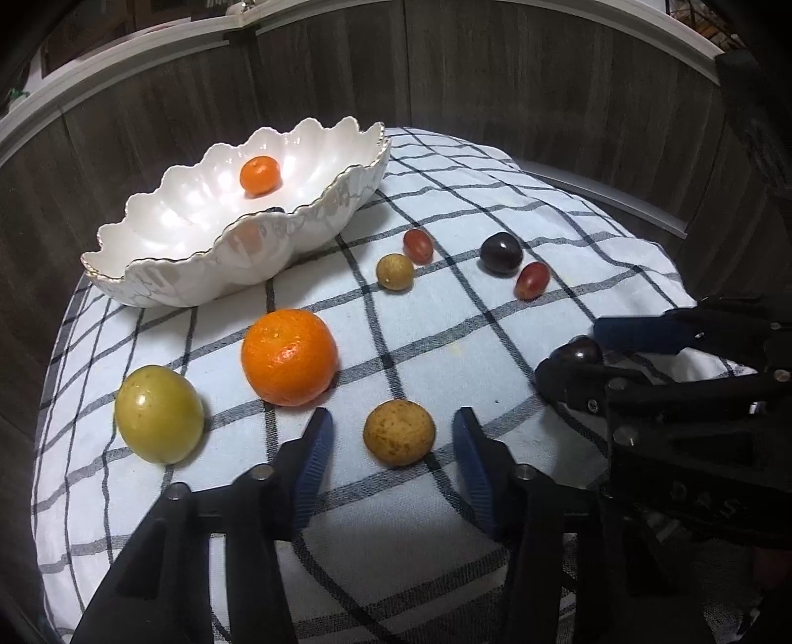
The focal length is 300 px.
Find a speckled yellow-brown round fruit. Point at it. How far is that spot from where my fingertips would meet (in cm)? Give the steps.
Where the fingertips would meet: pixel (390, 416), depth ≈ 13.1 cm
Speckled yellow-brown round fruit: pixel (400, 430), depth ≈ 10.5 cm
Ahead = object depth - fingertip depth = 10.5 - 13.1 = -2.6 cm
Right of the fingertips ≈ 0.3 cm
Down from the fingertips ≈ -0.2 cm
Straight-line distance = √(ahead² + right² + down²) = √((-2.6)² + 0.3² + (-0.2)²) = 2.6 cm
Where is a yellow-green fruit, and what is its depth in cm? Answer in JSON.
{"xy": [158, 410], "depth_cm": 10.0}
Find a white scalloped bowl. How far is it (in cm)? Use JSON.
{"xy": [196, 240], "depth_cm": 24.3}
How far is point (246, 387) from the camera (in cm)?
14.5
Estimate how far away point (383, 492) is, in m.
0.110
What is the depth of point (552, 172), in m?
0.439
